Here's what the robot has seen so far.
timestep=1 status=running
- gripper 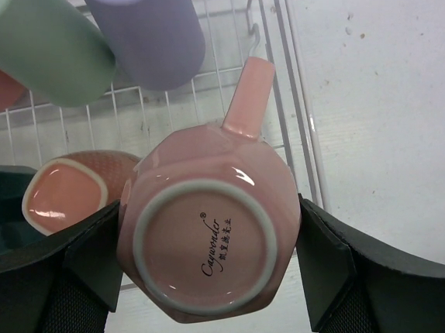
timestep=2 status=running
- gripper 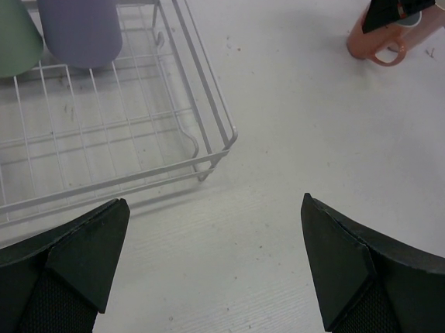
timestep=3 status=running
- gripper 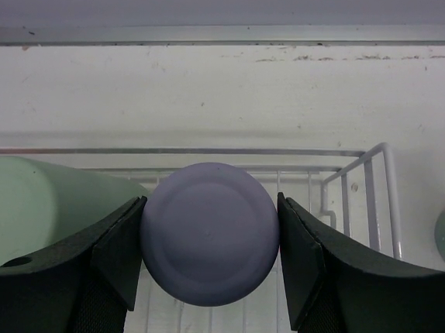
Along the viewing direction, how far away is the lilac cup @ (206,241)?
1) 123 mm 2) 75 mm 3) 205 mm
1
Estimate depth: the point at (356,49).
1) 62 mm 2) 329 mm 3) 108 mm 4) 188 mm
2
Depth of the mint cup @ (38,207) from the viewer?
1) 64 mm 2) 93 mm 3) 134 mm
3
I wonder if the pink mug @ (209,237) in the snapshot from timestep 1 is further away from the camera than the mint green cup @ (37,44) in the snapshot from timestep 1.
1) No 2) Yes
1
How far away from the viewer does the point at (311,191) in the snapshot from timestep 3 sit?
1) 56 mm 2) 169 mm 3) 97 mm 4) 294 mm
4
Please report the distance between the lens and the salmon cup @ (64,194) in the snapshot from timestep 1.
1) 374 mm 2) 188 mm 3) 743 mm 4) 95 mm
2
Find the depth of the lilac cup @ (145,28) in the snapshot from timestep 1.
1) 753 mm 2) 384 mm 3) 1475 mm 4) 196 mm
4
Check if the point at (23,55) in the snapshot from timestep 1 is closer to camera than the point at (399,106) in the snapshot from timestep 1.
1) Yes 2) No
1
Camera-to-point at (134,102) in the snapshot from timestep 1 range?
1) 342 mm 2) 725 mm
1
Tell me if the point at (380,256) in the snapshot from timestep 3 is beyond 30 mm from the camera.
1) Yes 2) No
1
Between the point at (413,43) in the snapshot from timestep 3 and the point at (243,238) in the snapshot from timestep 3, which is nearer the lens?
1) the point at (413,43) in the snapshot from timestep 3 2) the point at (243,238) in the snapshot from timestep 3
2
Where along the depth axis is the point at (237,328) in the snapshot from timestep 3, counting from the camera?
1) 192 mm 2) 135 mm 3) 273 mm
3
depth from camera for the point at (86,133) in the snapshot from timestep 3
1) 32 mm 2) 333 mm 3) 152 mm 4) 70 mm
2
